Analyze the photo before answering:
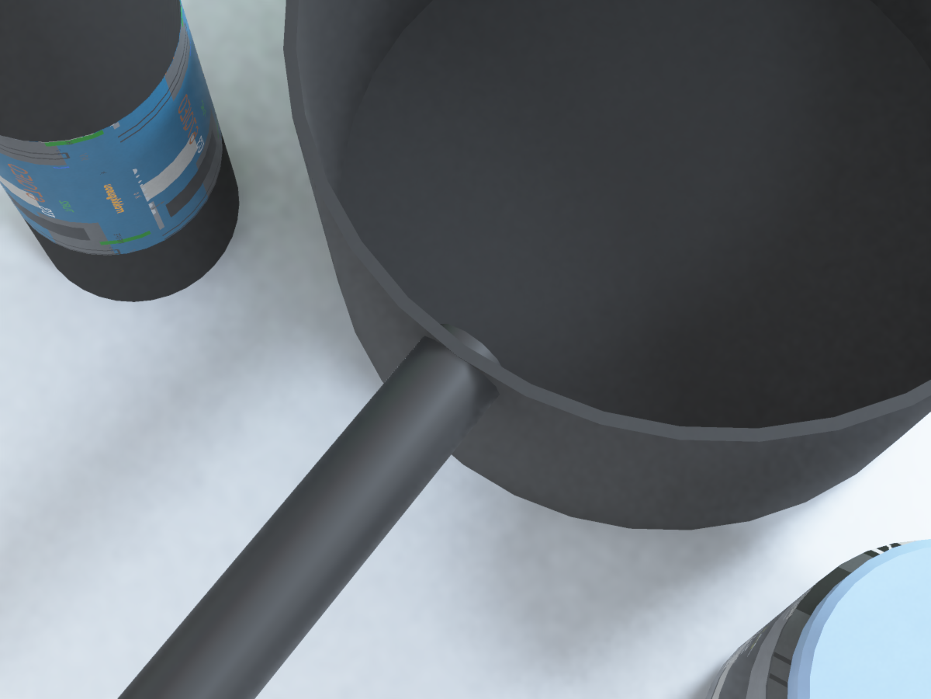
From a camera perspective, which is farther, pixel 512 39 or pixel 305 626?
pixel 512 39

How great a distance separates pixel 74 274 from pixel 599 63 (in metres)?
0.167

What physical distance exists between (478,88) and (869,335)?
136 millimetres

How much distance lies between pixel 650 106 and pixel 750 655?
18.6cm

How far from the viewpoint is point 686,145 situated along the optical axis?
521 millimetres

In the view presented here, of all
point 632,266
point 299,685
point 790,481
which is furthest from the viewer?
point 632,266

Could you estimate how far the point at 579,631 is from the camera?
48.3 centimetres

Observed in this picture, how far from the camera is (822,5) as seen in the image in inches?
21.04

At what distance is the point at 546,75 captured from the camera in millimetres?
527

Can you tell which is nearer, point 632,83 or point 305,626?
point 305,626

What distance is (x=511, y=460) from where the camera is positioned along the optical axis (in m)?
0.453

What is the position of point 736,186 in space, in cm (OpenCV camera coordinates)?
(8.0, -4.8, 51.7)

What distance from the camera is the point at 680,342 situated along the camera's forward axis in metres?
0.503

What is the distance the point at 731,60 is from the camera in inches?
20.82

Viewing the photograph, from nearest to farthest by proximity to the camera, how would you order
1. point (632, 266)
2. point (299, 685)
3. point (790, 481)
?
point (790, 481)
point (299, 685)
point (632, 266)

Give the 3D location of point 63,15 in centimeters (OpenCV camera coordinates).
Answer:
(-8.3, -6.9, 36.3)

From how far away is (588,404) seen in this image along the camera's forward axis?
497 mm

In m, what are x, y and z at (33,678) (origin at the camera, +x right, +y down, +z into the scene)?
(-0.118, 0.090, 0.478)

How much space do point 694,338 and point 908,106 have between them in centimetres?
9.9

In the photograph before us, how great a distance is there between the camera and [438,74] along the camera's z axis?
527mm

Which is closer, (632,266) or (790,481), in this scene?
(790,481)

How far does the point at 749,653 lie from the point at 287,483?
0.146 meters

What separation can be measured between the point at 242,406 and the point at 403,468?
0.446 ft
